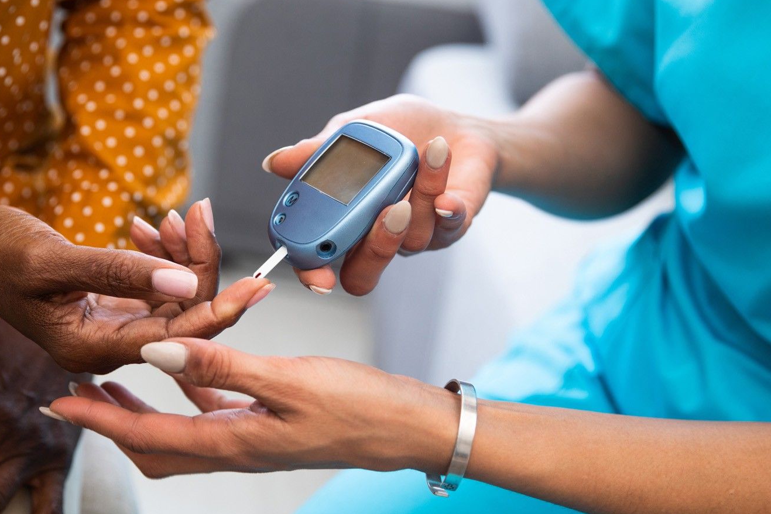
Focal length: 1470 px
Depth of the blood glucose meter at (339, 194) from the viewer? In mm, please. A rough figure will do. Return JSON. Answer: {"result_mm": 717}
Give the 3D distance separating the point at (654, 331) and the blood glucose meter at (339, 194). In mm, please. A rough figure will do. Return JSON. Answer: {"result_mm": 210}
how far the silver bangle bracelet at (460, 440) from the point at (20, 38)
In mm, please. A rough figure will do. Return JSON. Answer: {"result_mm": 339}
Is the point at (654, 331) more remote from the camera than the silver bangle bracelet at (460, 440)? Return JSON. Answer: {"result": true}
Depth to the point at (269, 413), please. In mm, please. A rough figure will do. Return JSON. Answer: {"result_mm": 671}
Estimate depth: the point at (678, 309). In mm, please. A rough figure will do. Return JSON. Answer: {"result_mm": 808}
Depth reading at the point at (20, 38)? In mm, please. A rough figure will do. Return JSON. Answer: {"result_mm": 822}
